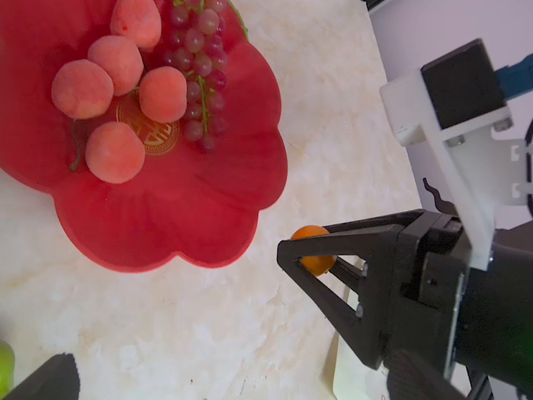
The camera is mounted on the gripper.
Determine whether the red flower-shaped fruit bowl seen at (x=184, y=210) is down or up from the gold emblem in the image. Answer: down
Moving right, would the gripper be retreating from the orange seen at (x=319, y=264)? Write 1 for yes and 0 for no. Answer: 0
Given the orange seen at (x=319, y=264), is the red flower-shaped fruit bowl seen at (x=184, y=210) left or right of it in the image? Answer: left
In the camera view, which horizontal direction from the gripper is the gold emblem in? Answer: left
In the image, is the gold emblem down or up with respect to the orange seen at (x=319, y=264)? Answer: up
